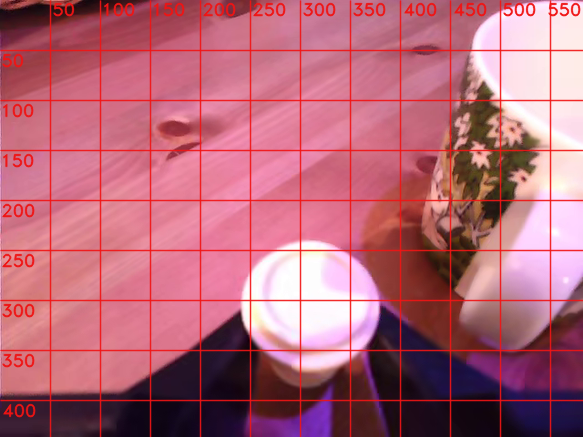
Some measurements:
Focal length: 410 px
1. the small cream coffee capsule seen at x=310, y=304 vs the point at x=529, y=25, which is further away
the point at x=529, y=25
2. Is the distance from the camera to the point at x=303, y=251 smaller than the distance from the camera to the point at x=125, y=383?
yep
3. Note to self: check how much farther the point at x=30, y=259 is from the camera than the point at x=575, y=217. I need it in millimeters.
68 mm
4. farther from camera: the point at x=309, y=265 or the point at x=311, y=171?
the point at x=311, y=171
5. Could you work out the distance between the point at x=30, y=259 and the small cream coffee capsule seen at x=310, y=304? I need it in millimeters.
121 mm
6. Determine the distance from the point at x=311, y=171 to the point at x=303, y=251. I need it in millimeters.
95 mm
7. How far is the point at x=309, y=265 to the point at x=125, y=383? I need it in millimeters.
76 mm
